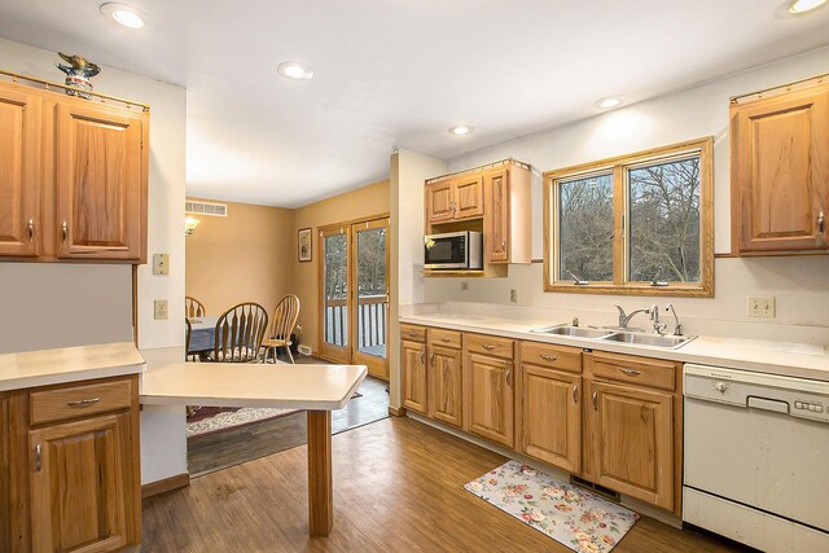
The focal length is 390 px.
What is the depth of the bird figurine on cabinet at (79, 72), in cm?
196.5
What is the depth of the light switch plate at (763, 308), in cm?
219.1
